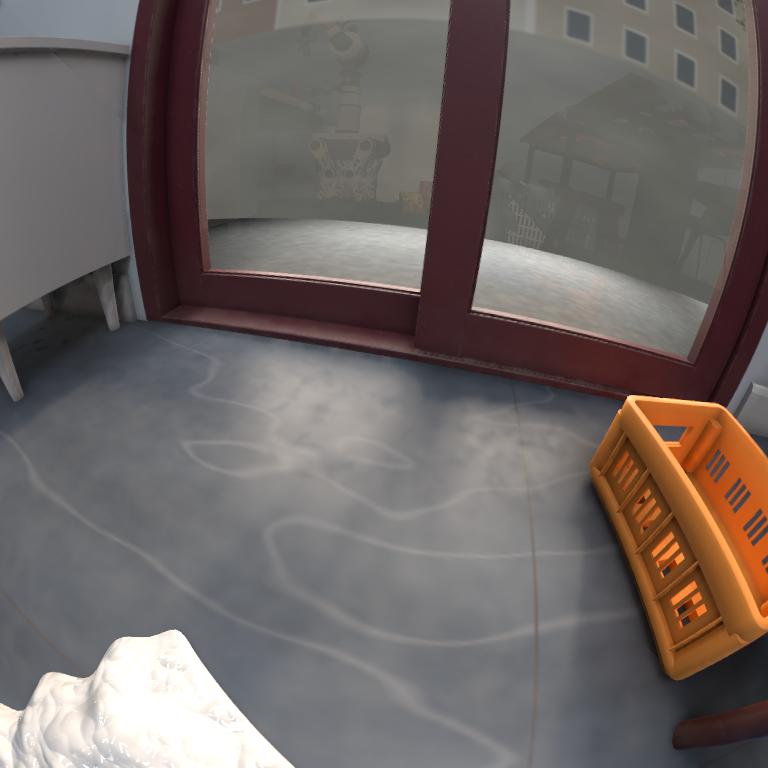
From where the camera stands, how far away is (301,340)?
1.821 ft

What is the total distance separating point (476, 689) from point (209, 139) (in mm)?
2912

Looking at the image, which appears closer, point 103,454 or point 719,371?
point 103,454

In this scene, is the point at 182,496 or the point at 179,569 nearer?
the point at 179,569

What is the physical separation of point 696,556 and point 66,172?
2.869 feet

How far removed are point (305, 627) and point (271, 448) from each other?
0.639 ft

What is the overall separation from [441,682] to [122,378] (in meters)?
0.55

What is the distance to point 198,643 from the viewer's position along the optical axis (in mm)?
181

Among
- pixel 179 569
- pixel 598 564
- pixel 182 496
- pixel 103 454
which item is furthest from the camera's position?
pixel 103 454

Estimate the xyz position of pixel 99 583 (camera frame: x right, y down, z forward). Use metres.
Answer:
(-0.238, 0.167, 0.194)

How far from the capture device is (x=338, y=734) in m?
0.14

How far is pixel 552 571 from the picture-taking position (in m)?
0.25

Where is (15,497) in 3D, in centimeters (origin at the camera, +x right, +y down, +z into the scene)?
(-41.6, 12.8, 22.8)

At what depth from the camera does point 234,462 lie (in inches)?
13.21

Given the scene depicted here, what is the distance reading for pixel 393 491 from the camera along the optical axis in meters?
0.33

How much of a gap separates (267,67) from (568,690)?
111.28 inches

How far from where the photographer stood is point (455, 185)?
39.6cm

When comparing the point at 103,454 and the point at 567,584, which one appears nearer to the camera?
the point at 567,584

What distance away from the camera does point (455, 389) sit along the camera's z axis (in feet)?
1.57

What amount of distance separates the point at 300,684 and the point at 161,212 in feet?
2.35

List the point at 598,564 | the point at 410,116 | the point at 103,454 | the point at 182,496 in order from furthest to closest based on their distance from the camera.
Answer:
the point at 410,116
the point at 103,454
the point at 182,496
the point at 598,564

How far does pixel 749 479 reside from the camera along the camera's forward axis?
23.4 cm

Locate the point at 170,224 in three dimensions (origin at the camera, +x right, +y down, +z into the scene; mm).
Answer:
(-409, -305, 544)
